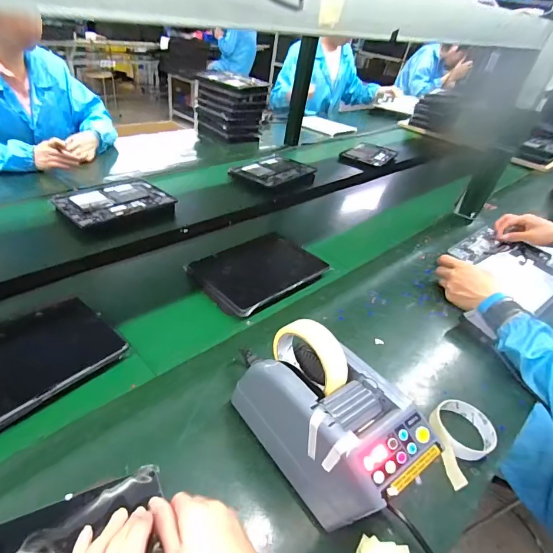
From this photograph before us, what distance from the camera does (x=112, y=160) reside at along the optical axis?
3.955ft

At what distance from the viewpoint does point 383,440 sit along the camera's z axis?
13.59 inches

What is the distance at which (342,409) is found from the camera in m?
0.374

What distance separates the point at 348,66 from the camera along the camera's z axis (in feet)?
7.402

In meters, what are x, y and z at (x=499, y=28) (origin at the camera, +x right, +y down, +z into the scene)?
(0.388, -0.433, 0.748)

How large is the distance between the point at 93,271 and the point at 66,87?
82.4cm

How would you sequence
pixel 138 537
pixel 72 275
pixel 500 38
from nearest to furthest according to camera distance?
pixel 138 537 → pixel 72 275 → pixel 500 38

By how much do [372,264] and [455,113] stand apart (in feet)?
5.313

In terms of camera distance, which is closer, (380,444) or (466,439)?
(380,444)

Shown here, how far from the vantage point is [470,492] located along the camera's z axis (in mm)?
458

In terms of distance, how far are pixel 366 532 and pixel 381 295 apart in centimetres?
46.4

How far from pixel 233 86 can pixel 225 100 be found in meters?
0.064

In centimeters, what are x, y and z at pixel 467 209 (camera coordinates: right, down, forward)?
(54.0, -18.2, 114.4)

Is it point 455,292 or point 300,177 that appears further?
point 300,177

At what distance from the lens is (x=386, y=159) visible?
1.546 metres

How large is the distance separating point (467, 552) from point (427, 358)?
82.8 cm

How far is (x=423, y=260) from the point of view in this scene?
0.936m

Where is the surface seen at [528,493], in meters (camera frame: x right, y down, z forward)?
(0.520, 0.458, 0.776)

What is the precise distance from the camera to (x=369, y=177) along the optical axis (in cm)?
140.7

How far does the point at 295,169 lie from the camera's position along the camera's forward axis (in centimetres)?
123.2

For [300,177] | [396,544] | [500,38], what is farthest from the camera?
[300,177]

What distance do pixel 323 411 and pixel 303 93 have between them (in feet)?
4.292

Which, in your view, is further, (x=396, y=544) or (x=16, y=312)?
(x=16, y=312)
